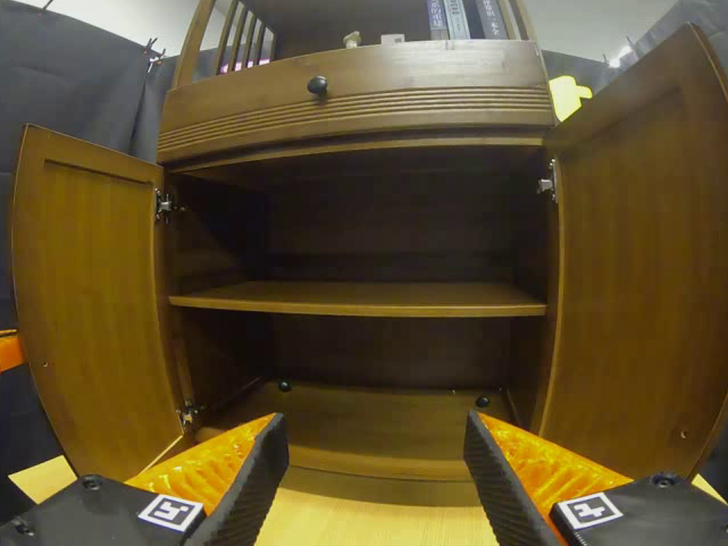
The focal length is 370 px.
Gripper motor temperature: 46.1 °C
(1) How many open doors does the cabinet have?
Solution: Two
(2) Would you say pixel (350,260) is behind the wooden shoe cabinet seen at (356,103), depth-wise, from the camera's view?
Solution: Yes
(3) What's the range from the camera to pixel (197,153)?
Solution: The camera is 434 mm from pixel (197,153).
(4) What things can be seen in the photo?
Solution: A wooden cabinet, books, dark curtains, a yellow object and gripper fingers
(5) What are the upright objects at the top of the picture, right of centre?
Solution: Books
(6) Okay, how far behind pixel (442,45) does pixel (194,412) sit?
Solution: Pixel (194,412) is farther by 159 mm.
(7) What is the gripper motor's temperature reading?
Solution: 46.1 °C
